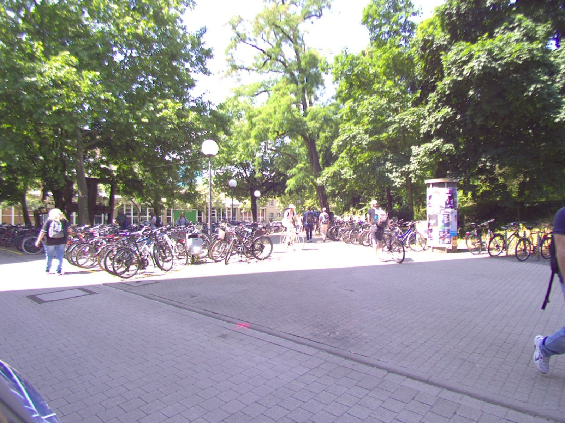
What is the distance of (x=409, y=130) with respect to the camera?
58.8ft

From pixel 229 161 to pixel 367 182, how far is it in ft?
77.2

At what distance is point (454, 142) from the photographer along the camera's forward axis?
13606 millimetres

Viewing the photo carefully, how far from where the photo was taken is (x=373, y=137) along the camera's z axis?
14927 millimetres

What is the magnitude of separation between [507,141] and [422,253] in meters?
5.93

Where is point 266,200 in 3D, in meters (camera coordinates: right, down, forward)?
(-2.30, -1.64, 51.10)

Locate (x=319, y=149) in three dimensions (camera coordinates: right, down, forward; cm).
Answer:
(337, -543, 3155)

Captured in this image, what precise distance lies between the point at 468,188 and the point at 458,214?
106 inches

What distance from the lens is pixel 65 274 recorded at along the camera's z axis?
29.7 ft

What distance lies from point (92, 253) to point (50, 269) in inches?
48.3

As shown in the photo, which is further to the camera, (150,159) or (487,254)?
(150,159)

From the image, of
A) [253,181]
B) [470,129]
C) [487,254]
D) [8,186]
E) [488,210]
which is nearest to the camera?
[487,254]

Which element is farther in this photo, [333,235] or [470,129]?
[333,235]

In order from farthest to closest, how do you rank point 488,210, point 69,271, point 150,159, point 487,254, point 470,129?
1. point 150,159
2. point 488,210
3. point 470,129
4. point 487,254
5. point 69,271

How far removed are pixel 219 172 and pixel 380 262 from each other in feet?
135

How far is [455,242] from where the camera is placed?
1179 cm

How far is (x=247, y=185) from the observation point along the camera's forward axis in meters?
44.2

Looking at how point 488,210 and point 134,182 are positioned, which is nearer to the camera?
point 488,210

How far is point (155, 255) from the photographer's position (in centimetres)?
1106

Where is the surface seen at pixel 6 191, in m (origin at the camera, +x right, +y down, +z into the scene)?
(-15.11, -1.05, 20.10)

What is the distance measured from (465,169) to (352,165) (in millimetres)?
5332

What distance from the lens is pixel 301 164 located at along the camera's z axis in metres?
33.5

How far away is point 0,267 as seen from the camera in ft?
34.7
